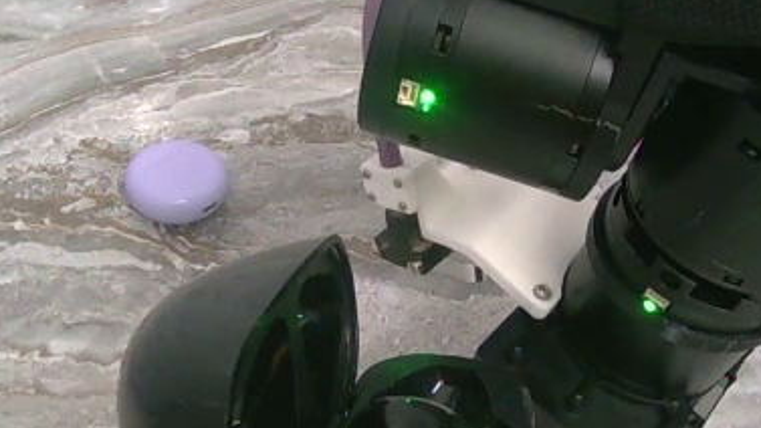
Before I do anything, I need to know how wide the lilac puck is. I need it in cm. 4.9 centimetres
camera to the lilac puck distance pls
I need it in cm. 38.3 centimetres
